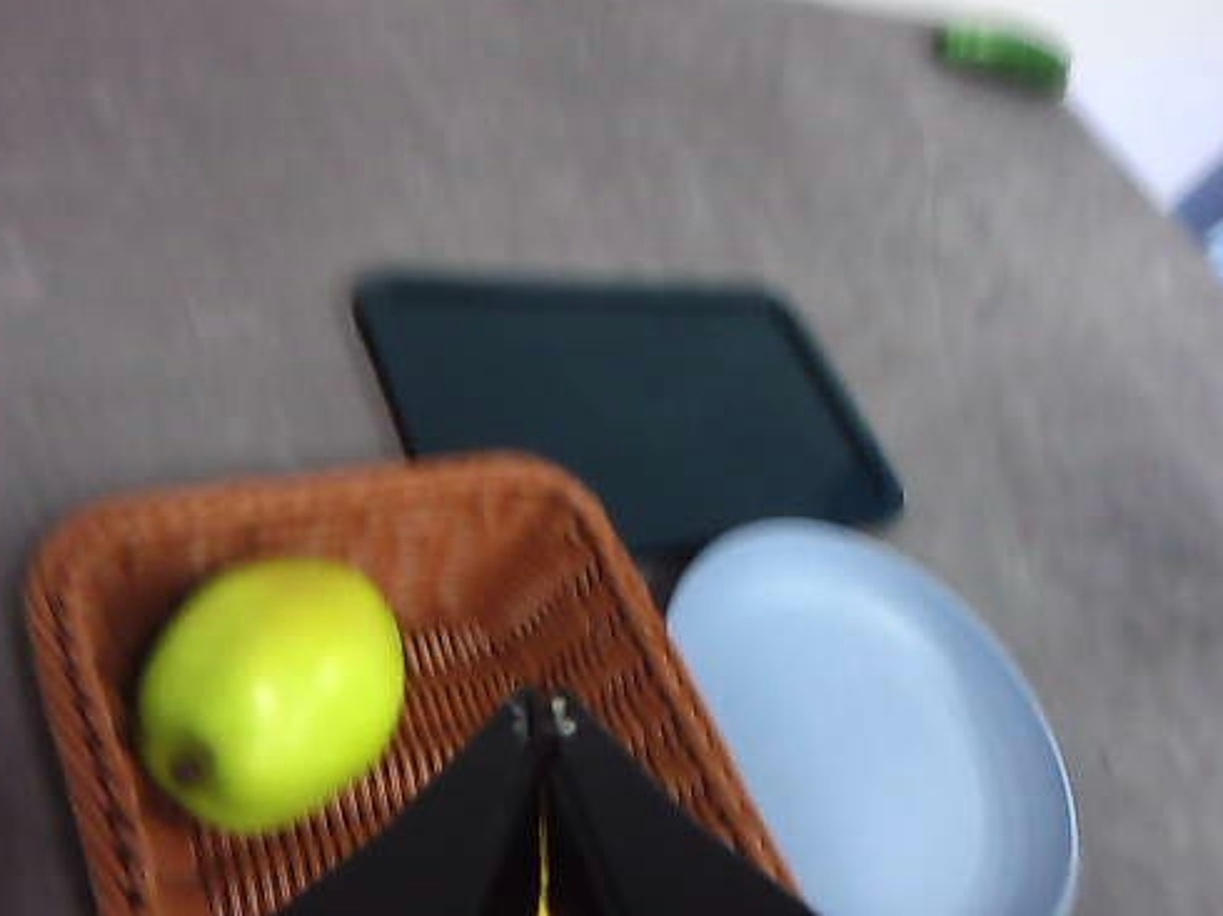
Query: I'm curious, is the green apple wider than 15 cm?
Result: no
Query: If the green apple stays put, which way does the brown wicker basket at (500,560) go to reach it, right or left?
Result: left
